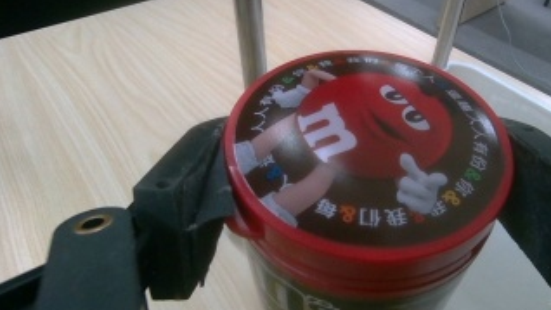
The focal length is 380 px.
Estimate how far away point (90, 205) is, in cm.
27.9
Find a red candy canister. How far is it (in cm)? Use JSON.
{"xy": [368, 144], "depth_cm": 7.8}
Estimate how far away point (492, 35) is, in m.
1.831
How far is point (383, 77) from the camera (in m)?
0.095
